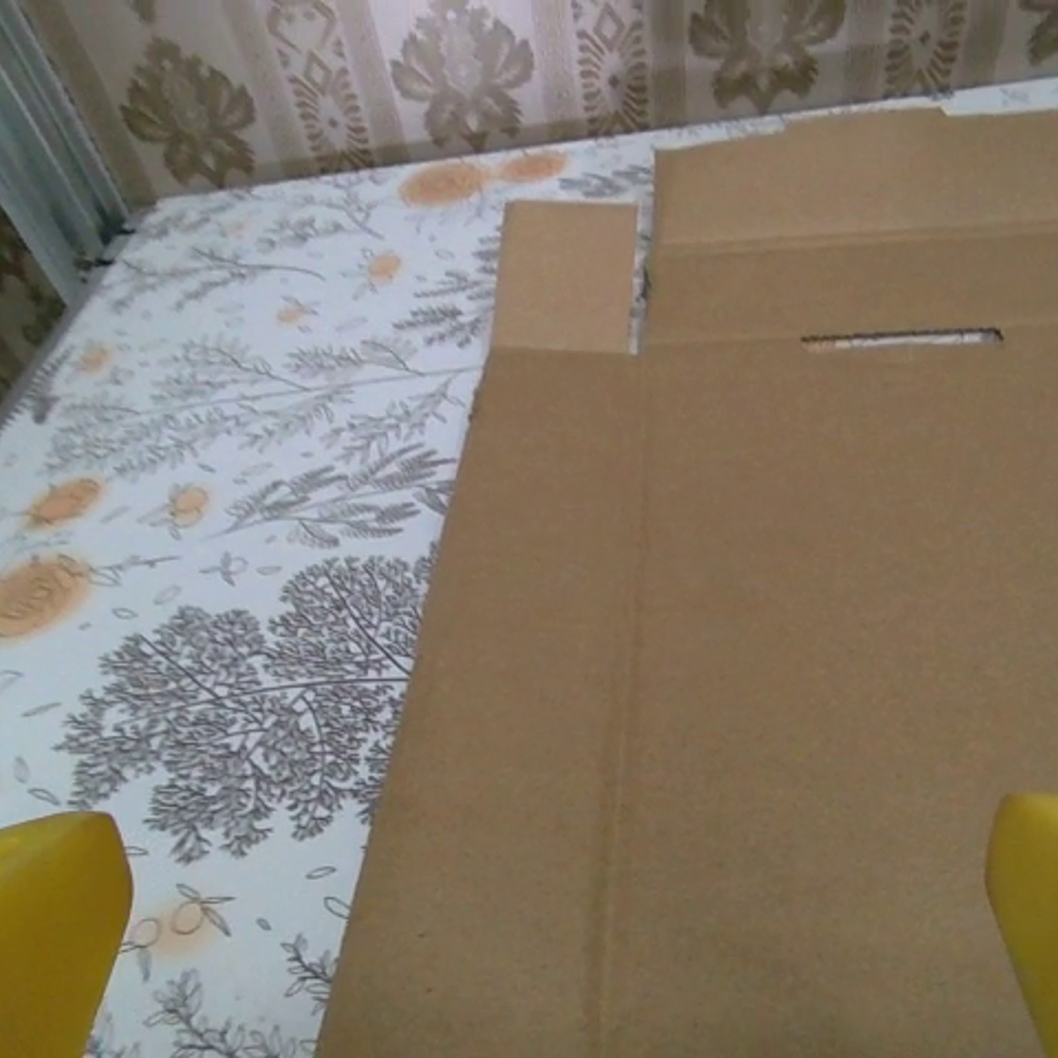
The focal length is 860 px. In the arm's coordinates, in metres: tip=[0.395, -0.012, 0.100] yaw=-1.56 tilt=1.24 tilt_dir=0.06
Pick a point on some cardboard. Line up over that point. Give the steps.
Cardboard: at (783, 596)
Spot straight below the gripper: (620, 1044)
Gap right in the picture: about 0.046 m
Gap up in the picture: about 0.093 m
Picture right, in the arm's axes = (cos(yaw), sin(yaw)) = (cos(-1.56), sin(-1.56)) = (0.011, -1.000)
Picture up, in the arm's axes = (-sin(yaw), cos(yaw)) = (1.000, 0.011)
Move = gap right * picture right + gap up * picture up = 0.046 * (0.011, -1.000) + 0.093 * (1.000, 0.011) = (0.094, -0.045) m
Target = tip + move = (0.395, -0.012) + (0.094, -0.045) = (0.489, -0.057) m
Length of the move = sqrt(0.094^2 + (-0.045)^2) = 0.104 m
Lined up before moving (within 0.02 m)? 0.104 >= 0.02, so no
